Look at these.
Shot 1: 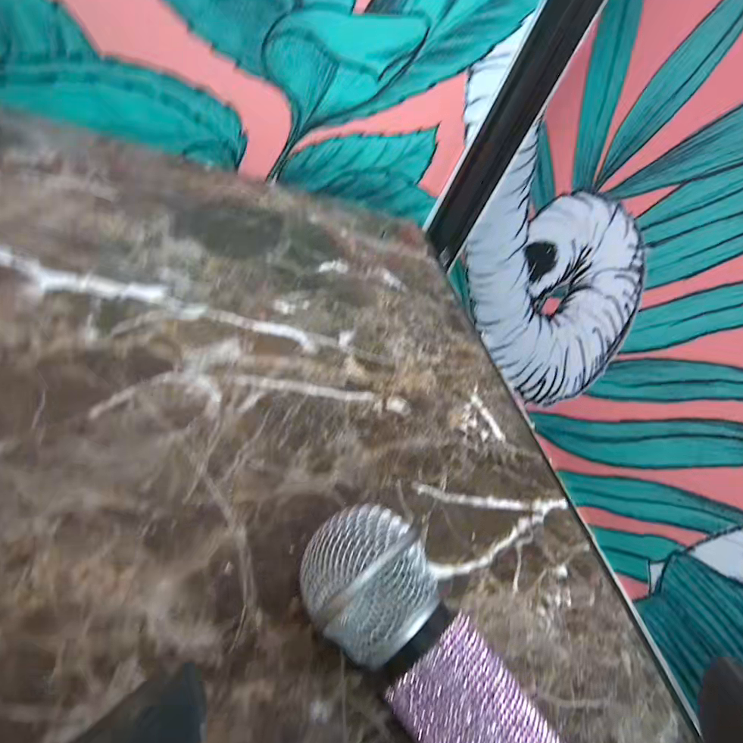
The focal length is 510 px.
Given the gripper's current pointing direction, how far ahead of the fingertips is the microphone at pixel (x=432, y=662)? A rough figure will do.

0.06m

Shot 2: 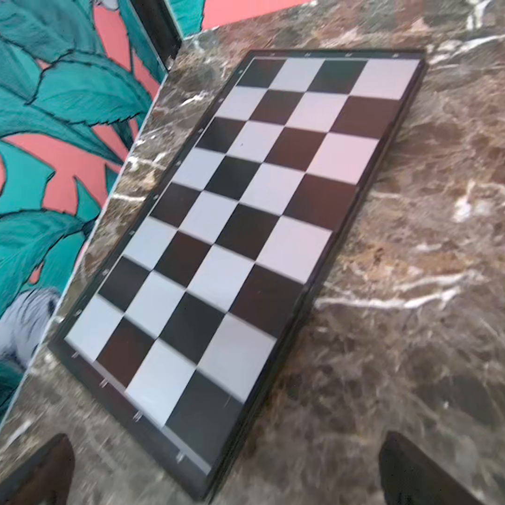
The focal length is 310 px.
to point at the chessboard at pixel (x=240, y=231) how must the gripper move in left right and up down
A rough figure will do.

right: 0.01m, up: 0.02m

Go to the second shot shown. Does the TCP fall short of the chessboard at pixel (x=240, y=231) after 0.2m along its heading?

no

